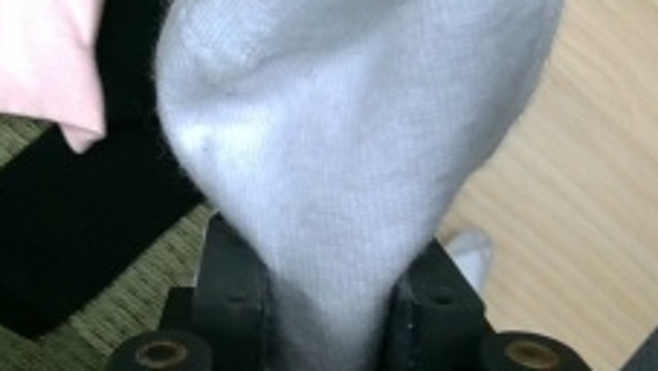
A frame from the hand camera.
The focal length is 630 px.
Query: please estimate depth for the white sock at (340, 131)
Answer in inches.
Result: 3.4 inches.
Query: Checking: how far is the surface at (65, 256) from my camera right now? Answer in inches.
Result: 12.0 inches.
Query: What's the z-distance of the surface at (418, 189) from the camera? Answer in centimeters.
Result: 8.6 centimeters.
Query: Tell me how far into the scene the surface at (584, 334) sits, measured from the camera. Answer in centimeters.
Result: 35.1 centimeters.
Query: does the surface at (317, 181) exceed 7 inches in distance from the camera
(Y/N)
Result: N.
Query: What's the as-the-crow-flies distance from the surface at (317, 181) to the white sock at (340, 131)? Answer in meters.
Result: 0.007 meters.
